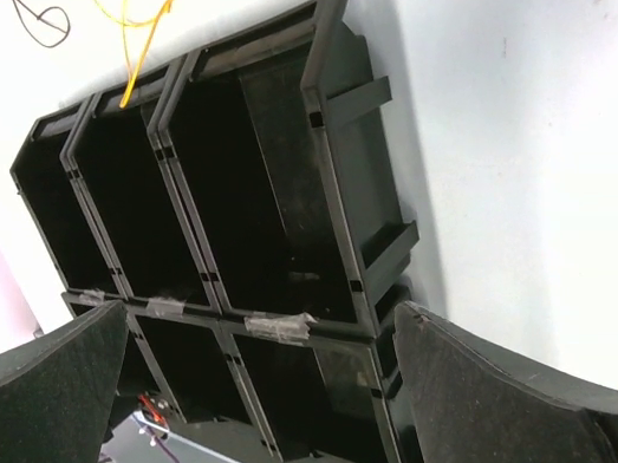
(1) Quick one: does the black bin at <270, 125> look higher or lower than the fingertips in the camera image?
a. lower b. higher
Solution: b
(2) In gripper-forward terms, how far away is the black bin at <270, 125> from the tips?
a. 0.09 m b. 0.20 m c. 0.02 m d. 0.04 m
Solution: b
